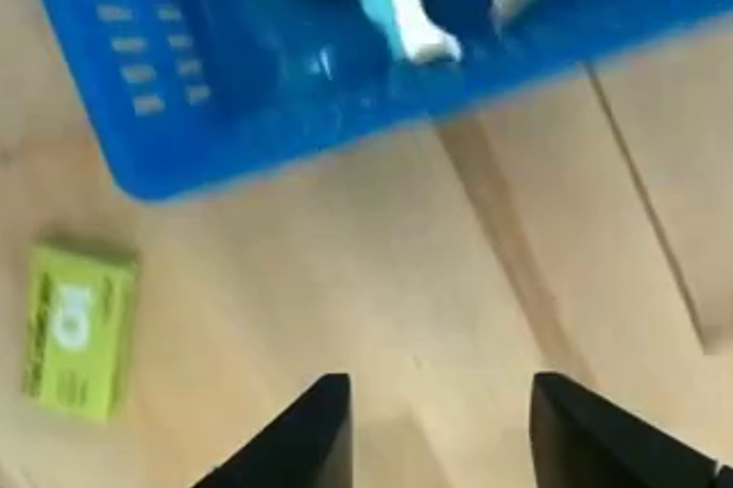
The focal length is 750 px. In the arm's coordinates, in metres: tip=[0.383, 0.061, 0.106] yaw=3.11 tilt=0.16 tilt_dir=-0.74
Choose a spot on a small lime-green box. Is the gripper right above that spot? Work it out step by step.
Small lime-green box: at (83, 280)
Spot straight below the gripper: (471, 254)
Offset right in the image ≈ -0.118 m
Offset up in the image ≈ -0.010 m
Image right, in the arm's axes = (cos(yaw), sin(yaw)) = (cos(3.11), sin(3.11)) = (-1.000, 0.032)
Image up, in the arm's axes = (-sin(yaw), cos(yaw)) = (-0.032, -1.000)
Move = offset right × image right + offset up × image up = -0.118 × (-1.000, 0.032) + (-0.010) × (-0.032, -1.000) = (0.118, 0.006) m
New position = tip + move = (0.383, 0.061) + (0.118, 0.006) = (0.501, 0.067) m
Length of the move = √(0.118² + 0.006²) = 0.118 m
Lined up (within 0.02 m)? 0.118 ≥ 0.02, so no
